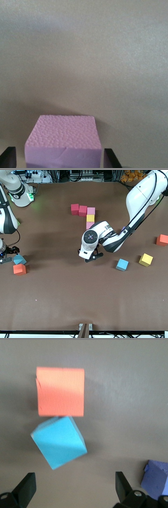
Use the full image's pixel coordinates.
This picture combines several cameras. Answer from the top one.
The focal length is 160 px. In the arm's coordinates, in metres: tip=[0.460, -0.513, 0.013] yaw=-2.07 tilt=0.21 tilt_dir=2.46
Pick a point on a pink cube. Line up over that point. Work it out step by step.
Pink cube: at (62, 140)
Spot straight below the gripper: (60, 156)
Gap right in the image ≈ 0.007 m
Gap up in the image ≈ 0.039 m
Image right, in the arm's axes = (cos(yaw), sin(yaw)) = (cos(-2.07), sin(-2.07)) = (-0.479, -0.878)
Image up, in the arm's axes = (-sin(yaw), cos(yaw)) = (0.878, -0.479)
Move = gap right × image right + gap up × image up = 0.007 × (-0.479, -0.878) + 0.039 × (0.878, -0.479) = (0.031, -0.025) m
Goal = tip + move = (0.460, -0.513) + (0.031, -0.025) = (0.491, -0.538) m
Length of the move = √(0.031² + (-0.025)²) = 0.040 m
Lined up already (within 0.02 m)? 0.040 ≥ 0.02, so no
